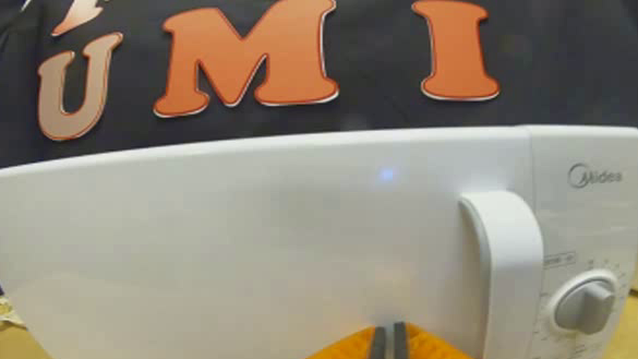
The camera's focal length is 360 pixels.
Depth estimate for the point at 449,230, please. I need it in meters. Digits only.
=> 0.127
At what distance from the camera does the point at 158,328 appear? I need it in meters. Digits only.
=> 0.151
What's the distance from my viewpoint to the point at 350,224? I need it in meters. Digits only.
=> 0.130
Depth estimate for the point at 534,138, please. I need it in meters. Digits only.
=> 0.119
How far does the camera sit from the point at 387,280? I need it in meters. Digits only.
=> 0.133
